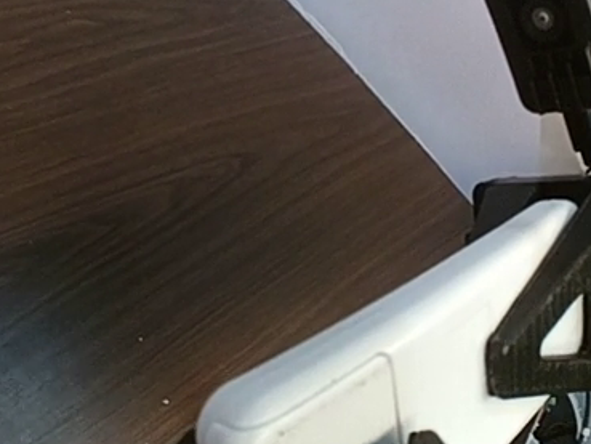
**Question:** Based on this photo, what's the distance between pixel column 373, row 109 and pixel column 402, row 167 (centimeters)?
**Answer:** Roughly 9 centimeters in a straight line.

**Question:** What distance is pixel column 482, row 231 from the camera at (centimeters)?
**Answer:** About 17 centimeters.

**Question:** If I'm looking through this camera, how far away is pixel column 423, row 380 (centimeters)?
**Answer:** Close to 10 centimeters.

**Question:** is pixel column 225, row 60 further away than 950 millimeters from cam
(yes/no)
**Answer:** No

